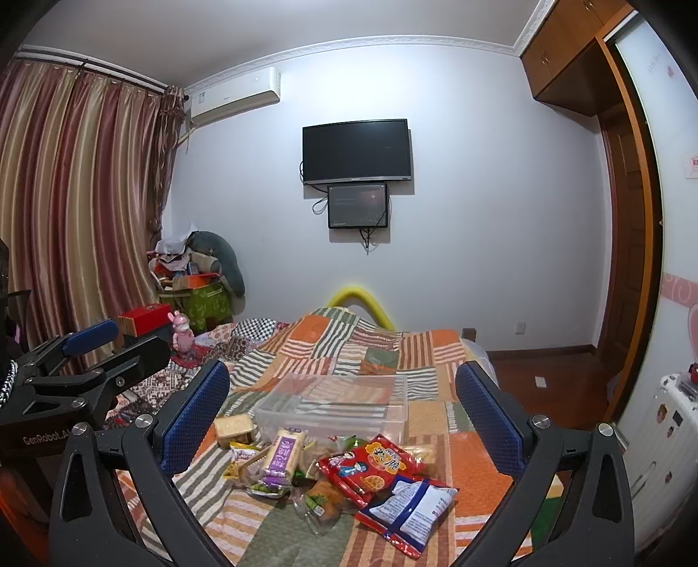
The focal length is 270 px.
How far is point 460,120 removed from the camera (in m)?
1.479

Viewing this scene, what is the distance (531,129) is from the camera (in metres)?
1.356

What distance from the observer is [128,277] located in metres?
1.540

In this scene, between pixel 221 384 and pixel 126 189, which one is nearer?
pixel 221 384

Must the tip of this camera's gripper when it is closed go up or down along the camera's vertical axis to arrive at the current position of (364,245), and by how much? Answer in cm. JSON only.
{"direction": "up", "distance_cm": 33.9}

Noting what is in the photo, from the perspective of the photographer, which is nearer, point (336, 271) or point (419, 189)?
point (419, 189)

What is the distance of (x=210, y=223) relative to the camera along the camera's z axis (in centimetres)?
201.1

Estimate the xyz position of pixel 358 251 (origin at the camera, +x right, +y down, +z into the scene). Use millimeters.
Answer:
(121, -265, 1826)

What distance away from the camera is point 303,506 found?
265mm

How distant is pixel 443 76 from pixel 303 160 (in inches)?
49.30

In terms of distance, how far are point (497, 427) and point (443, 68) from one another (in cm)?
227.1

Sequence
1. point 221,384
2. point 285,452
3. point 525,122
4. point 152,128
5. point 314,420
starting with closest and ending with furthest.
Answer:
point 221,384, point 285,452, point 314,420, point 525,122, point 152,128

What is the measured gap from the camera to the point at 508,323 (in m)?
1.711

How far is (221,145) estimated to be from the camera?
6.136 ft

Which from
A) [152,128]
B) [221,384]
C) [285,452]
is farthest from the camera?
[152,128]

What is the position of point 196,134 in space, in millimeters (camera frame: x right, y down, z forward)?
(-1305, -1407, 1899)

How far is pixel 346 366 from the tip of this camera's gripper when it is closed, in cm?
71.5

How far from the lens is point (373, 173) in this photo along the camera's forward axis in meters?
1.629

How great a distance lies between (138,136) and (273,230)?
5.014 feet

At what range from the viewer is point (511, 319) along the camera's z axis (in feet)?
5.566

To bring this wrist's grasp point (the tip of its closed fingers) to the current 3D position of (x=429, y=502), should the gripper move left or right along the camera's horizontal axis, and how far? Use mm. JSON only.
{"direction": "right", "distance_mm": 99}

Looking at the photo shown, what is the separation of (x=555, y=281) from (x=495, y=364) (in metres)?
0.791

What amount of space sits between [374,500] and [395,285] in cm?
164.1

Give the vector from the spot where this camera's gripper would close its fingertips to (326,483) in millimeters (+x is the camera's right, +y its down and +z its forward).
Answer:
(-18, 210, 149)

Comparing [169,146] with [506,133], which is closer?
[506,133]

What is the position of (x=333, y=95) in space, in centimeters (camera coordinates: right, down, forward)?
(-4.9, -143.8, 161.7)

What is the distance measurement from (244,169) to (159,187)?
0.839 meters
